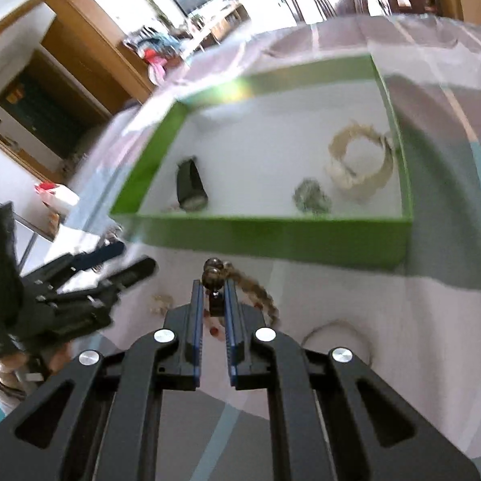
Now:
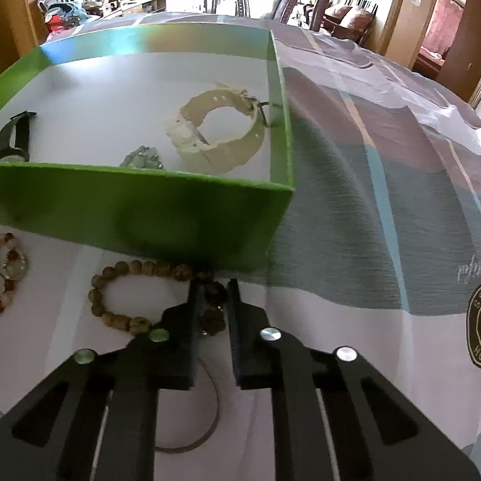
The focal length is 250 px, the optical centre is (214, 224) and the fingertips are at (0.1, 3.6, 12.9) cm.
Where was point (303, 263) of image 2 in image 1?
[430, 255]
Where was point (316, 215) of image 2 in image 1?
[437, 213]
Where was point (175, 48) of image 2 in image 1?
[298, 85]
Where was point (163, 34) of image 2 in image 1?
[282, 76]
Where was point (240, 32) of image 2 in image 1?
[347, 62]
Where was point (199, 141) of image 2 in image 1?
[350, 175]
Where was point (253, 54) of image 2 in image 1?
[362, 76]
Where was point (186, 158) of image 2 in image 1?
[343, 190]
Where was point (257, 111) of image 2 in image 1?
[384, 144]
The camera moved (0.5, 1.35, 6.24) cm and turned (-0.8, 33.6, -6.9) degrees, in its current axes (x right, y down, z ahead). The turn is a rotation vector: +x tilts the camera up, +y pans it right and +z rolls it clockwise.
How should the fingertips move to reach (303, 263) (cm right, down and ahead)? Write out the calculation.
In image 1: (430, 255)
Lens distortion: too large to triangulate
Depth by eye ≈ 13.8 cm
Right of the camera ≈ 5.2 cm
Down from the camera ≈ 2.3 cm
From the fingertips = (right, down, depth) - fingertips = (5.2, 2.3, 13.8) - (0.1, 3.6, 12.9) = (5.1, -1.3, 0.9) cm
Between the fingers? no
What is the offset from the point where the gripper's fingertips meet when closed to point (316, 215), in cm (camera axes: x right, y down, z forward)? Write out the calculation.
In image 1: (437, 213)
Lens distortion: too large to triangulate
Depth by eye ≈ 15.7 cm
Right of the camera ≈ 6.9 cm
Down from the camera ≈ -0.6 cm
From the fingertips = (right, down, depth) - fingertips = (6.9, -0.6, 15.7) - (0.1, 3.6, 12.9) = (6.8, -4.2, 2.8) cm
Between the fingers? no
